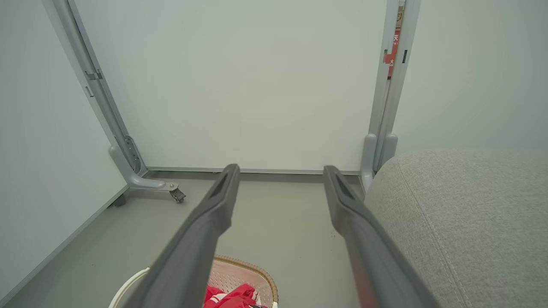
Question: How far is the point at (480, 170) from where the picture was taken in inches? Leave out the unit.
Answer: 12.7

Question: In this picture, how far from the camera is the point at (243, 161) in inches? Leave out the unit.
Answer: 33.5

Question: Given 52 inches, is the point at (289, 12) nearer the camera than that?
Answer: Yes

